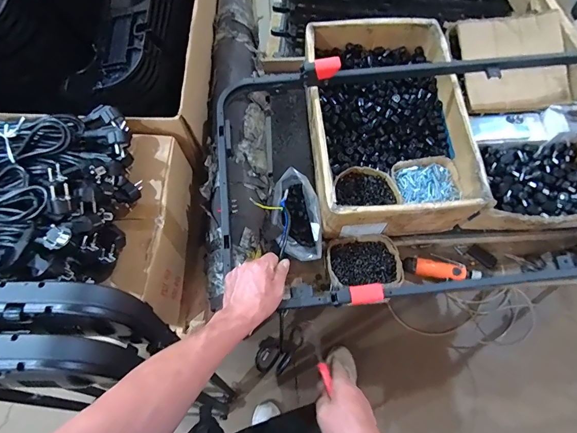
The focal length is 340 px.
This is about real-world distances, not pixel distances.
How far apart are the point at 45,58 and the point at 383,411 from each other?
1.66 m

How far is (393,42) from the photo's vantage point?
922mm

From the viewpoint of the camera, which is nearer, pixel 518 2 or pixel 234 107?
pixel 234 107

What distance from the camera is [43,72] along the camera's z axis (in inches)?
25.22

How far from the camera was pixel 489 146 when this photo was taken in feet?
2.89

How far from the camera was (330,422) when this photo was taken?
18.72 inches

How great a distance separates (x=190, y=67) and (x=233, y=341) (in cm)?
54.7

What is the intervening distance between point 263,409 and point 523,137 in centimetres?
124.6

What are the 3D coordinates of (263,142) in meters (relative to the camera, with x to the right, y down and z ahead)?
(-0.056, -0.167, 0.777)

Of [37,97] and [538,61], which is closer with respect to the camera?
[37,97]

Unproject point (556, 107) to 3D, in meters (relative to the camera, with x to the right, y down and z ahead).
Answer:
(0.694, -0.283, 0.875)

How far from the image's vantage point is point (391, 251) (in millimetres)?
814

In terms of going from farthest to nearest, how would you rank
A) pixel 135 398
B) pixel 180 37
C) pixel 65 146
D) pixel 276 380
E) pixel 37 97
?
pixel 276 380
pixel 180 37
pixel 37 97
pixel 65 146
pixel 135 398

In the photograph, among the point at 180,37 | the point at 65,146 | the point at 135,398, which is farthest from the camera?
the point at 180,37

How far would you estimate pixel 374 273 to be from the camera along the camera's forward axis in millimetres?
793

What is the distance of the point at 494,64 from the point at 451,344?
1.12 metres

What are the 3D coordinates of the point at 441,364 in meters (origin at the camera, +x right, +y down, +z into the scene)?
(0.604, 0.584, 1.339)

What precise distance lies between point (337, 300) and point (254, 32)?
0.70m

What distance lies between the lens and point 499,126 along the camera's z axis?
35.09 inches

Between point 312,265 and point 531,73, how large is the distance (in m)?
0.75

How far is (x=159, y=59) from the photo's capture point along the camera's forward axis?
27.30 inches

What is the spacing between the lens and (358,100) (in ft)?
2.96

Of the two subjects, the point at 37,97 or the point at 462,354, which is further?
the point at 462,354
